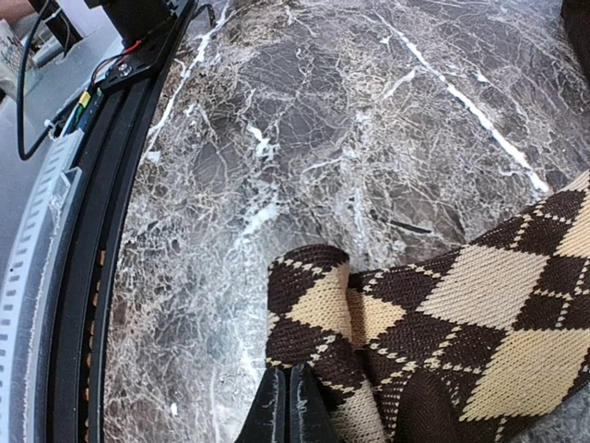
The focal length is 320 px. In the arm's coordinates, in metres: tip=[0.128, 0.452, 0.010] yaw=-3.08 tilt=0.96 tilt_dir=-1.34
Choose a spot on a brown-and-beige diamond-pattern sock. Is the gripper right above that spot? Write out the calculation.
Brown-and-beige diamond-pattern sock: at (462, 345)
Where the gripper would land: (287, 382)
Error right in the picture ≈ 0.059 m
Error up in the picture ≈ 0.007 m
Picture right, in the arm's axes = (cos(yaw), sin(yaw)) = (cos(-3.08), sin(-3.08)) = (-0.998, -0.062)
Picture up, in the arm's axes = (-sin(yaw), cos(yaw)) = (0.062, -0.998)
Move = error right × picture right + error up × picture up = 0.059 × (-0.998, -0.062) + 0.007 × (0.062, -0.998) = (-0.058, -0.011) m
New position = tip + move = (0.128, 0.452) + (-0.058, -0.011) = (0.070, 0.441) m
Distance to move = √((-0.058)² + (-0.011)²) = 0.059 m
Lined up (within 0.02 m)? 0.059 ≥ 0.02, so no
